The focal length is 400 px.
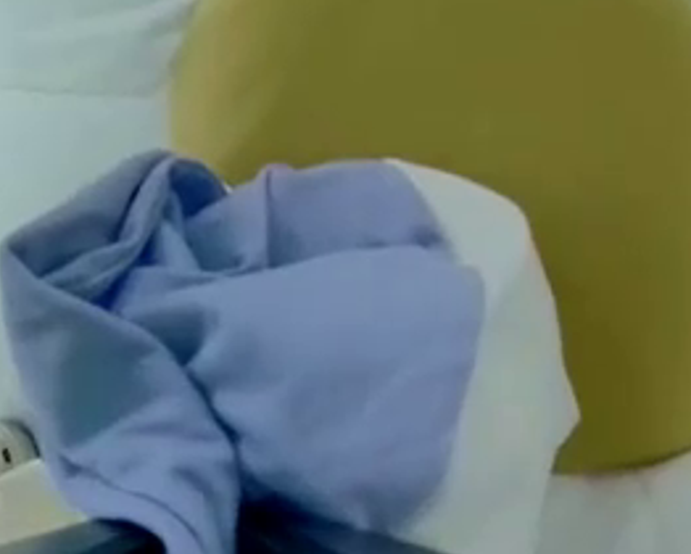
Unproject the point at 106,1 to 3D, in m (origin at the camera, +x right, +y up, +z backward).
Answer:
(-0.101, 0.136, -0.147)

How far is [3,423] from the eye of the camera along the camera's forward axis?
314mm

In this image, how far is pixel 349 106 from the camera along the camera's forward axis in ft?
0.523

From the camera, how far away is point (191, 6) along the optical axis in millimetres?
168

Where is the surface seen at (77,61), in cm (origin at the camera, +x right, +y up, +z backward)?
(-12.6, 11.6, -15.9)

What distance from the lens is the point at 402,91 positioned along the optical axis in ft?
0.506

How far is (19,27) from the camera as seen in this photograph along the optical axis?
0.443 ft

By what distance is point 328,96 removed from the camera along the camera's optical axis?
160mm

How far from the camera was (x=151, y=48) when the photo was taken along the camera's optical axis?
0.169m

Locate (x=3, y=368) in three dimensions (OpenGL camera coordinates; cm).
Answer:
(-37.5, -10.0, -32.6)

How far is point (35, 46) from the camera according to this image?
143 millimetres

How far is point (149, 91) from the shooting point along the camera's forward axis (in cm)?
18.1
